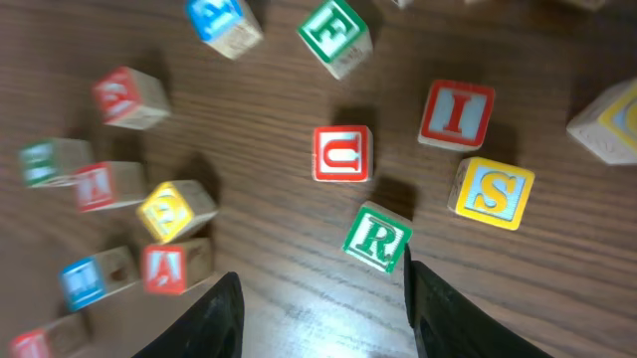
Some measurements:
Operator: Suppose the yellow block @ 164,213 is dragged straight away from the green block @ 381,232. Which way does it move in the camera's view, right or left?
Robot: left
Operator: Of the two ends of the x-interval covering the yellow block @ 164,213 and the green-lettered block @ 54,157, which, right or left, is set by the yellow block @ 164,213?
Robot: right
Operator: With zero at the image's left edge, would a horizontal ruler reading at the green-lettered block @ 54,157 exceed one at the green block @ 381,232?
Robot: no
